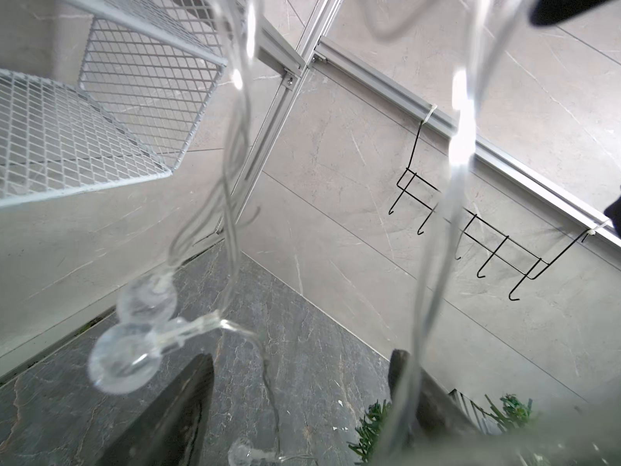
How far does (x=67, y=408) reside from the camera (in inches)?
10.92

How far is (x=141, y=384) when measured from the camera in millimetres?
331

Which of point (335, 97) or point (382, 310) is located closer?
point (335, 97)

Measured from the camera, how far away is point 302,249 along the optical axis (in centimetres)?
69.4

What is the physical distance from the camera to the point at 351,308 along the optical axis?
71.2 centimetres

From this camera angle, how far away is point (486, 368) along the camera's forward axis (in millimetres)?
671

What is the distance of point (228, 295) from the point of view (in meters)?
0.522

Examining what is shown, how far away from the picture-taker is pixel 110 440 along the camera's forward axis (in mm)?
278

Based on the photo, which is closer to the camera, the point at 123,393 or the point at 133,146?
the point at 133,146

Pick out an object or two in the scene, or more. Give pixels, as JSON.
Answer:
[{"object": "string light", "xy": [462, 133]}]

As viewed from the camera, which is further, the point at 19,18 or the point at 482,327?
the point at 482,327

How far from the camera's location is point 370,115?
557 millimetres

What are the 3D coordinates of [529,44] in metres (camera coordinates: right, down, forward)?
(0.389, -0.315, 0.465)

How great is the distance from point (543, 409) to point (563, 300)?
27.9cm

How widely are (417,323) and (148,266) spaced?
622mm

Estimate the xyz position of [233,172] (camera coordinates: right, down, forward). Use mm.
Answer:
(-173, -128, 574)

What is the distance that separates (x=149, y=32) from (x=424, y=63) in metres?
0.548

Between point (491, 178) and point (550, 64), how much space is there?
0.199m
